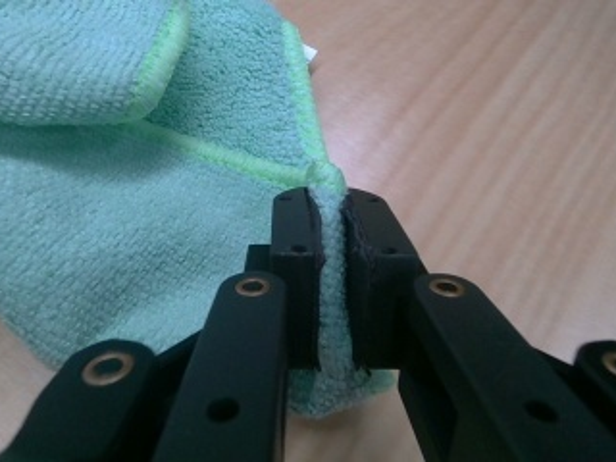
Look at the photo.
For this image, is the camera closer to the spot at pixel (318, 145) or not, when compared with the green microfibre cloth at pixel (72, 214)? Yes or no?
No.
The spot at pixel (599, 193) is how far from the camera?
14.6 cm.
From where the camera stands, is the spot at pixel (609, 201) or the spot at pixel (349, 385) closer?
The spot at pixel (349, 385).
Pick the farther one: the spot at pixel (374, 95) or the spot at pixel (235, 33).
The spot at pixel (374, 95).
